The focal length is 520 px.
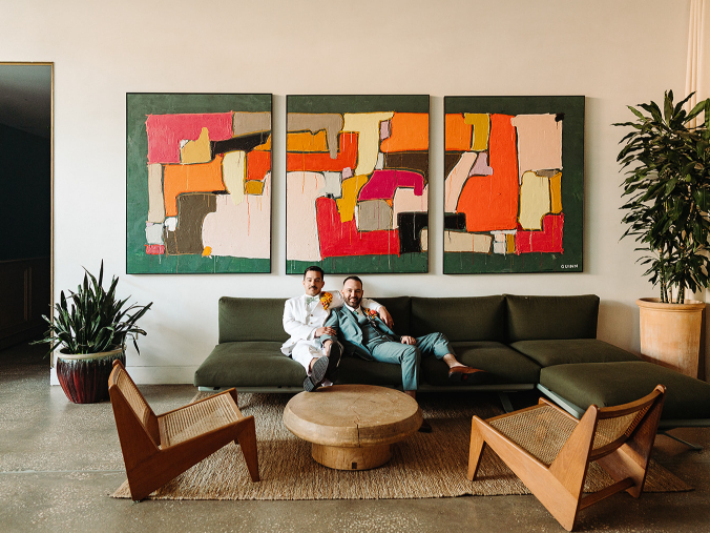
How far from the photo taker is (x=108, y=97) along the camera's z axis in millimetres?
4350

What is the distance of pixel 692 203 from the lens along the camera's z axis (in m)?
4.06

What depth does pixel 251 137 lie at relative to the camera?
438 centimetres

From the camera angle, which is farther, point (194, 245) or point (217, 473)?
point (194, 245)

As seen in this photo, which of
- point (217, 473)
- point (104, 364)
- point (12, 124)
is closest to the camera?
point (217, 473)

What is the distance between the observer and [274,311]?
4238 millimetres

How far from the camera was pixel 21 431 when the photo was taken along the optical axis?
3.31 m

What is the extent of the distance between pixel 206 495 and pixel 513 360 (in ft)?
7.21

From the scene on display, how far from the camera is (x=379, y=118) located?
4.41 m

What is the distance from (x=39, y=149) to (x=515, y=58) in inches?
262

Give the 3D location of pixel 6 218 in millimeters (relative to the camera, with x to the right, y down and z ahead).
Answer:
(-4554, -632, 6683)

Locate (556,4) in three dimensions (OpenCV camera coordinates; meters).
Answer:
(1.72, -2.24, 4.47)

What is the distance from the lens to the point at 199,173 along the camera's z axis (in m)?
4.36

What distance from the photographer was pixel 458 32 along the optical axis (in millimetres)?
4449

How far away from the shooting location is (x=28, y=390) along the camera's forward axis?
4.19 meters

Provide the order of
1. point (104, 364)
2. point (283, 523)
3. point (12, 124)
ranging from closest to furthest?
point (283, 523) < point (104, 364) < point (12, 124)

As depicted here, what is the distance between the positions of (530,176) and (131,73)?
3.51 m

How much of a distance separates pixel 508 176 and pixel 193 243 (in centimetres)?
276

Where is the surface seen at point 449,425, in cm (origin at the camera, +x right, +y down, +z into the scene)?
(63, 106, 348)

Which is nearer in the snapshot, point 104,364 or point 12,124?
point 104,364

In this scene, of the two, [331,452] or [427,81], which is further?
[427,81]

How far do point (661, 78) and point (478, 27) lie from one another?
65.1 inches

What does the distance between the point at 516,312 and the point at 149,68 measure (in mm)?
3695
